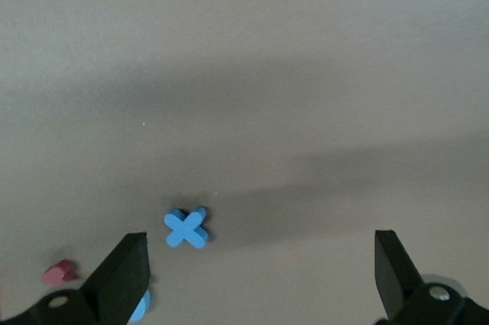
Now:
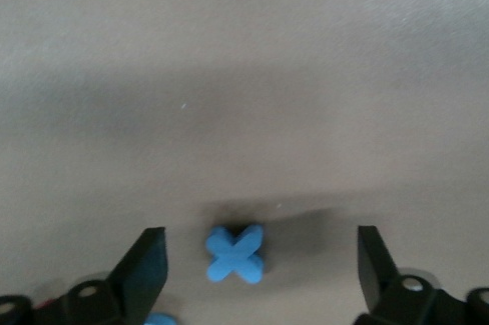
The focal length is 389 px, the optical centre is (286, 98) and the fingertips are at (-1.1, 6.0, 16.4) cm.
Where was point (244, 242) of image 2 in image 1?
[190, 218]
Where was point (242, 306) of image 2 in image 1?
[195, 265]
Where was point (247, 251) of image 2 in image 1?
[192, 225]
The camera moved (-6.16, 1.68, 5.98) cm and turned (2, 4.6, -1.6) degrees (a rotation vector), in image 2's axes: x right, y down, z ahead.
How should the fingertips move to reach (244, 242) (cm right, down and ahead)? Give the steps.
In image 1: (190, 218)
Lens distortion: small
Without the rotation = (190, 218) rotated by (-2, -4.6, 1.6) degrees = (151, 233)
Shift in x = 151 − 244 = -93 px
Pixels from centre = 151 − 286 = -135 px
Depth = (focal length × move right − pixels from centre × move ahead) ÷ shift = (389 × (-6.16) − (-135) × 5.98) ÷ (-93) = (-2396.24 − (-807.3)) ÷ (-93) = -1588.94 ÷ (-93) = 17.1 cm
Right of the camera = (x − centre x) × depth ÷ focal length = (244 − 286) × 17.1 ÷ 389 = -1.8 cm
Down from the camera = (y − centre y) × depth ÷ focal length = (242 − 98) × 17.1 ÷ 389 = 6.3 cm
Offset = (right, down, depth) − fingertips = (-1.8, 6.3, 17.1) − (-1.1, 6.0, 16.4) = (-0.7, 0.3, 0.7) cm
Between the fingers? maybe
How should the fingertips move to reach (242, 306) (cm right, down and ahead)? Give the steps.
In image 1: (195, 265)
Lens distortion: small
Without the rotation = (195, 265) rotated by (-2, -4.6, 1.6) degrees = (155, 282)
Shift in x = 155 − 242 = -87 px
Pixels from centre = 155 − 286 = -131 px
Depth = (focal length × move right − pixels from centre × move ahead) ÷ shift = (389 × (-6.16) − (-131) × 5.98) ÷ (-87) = (-2396.24 − (-783.38)) ÷ (-87) = -1612.86 ÷ (-87) = 18.5 cm
Right of the camera ≈ -2.1 cm
Down from the camera ≈ 10.0 cm
Offset = (right, down, depth) − fingertips = (-2.1, 10.0, 18.5) − (-1.1, 6.0, 16.4) = (-1.0, 4.0, 2.1) cm
Between the fingers? no
